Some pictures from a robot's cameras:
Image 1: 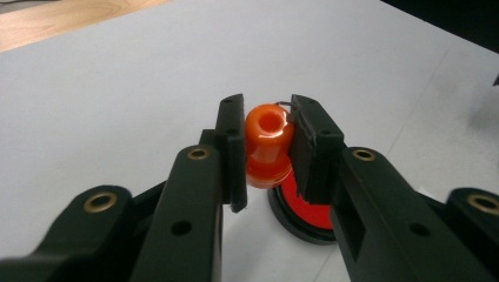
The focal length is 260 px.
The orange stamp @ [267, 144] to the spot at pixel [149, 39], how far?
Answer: about 213 millimeters
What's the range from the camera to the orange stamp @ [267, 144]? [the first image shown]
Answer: about 99 millimeters
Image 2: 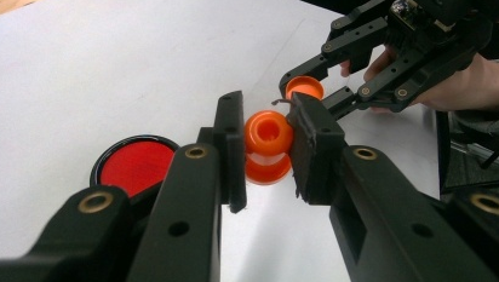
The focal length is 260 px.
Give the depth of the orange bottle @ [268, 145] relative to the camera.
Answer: about 99 millimeters
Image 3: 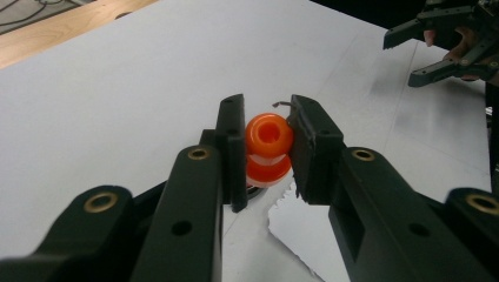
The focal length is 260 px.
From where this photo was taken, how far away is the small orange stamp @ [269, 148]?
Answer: about 103 millimeters
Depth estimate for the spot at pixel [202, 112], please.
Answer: about 270 millimeters
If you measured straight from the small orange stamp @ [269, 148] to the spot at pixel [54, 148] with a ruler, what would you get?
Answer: about 213 millimeters
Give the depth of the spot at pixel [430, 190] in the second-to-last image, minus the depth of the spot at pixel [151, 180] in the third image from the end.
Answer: 70 millimeters
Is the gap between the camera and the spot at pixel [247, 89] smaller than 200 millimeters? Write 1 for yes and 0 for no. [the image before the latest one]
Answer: 0
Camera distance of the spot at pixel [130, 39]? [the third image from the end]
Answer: about 247 millimeters
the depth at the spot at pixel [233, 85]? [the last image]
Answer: about 303 millimeters
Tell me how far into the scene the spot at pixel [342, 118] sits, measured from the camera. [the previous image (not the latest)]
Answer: about 276 millimeters
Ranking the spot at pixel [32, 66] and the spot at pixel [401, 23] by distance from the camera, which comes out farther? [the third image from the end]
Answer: the spot at pixel [401, 23]
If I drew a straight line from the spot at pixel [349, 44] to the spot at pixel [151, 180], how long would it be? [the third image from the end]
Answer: about 284 millimeters
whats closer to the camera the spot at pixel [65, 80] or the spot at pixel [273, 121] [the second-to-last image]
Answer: the spot at pixel [273, 121]
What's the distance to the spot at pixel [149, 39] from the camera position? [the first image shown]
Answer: about 253 millimeters
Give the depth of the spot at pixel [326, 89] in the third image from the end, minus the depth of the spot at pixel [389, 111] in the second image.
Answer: -39 millimeters
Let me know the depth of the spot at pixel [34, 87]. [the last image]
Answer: about 259 millimeters
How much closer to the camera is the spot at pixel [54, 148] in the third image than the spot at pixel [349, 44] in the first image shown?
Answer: 98 millimeters
